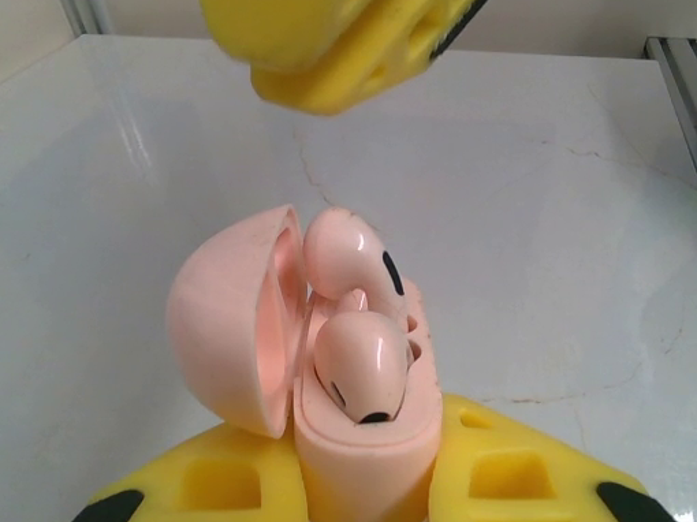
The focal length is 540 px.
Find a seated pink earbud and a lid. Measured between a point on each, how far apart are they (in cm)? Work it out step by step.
Seated pink earbud: pixel (362, 357), depth ≈ 7.4 cm
Lid: pixel (238, 295), depth ≈ 7.1 cm
Offset in the image plane ≈ 1.9 cm
Depth offset = 7.4 - 7.1 = 0.3 cm
Straight-line distance = √(offset in the image plane² + depth offset²) = √(1.9² + 0.3²) = 1.9 cm
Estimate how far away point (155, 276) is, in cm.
35.2
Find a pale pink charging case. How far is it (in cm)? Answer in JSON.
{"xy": [243, 325], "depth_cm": 6.9}
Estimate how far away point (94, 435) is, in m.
0.267
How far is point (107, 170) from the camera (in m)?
0.456
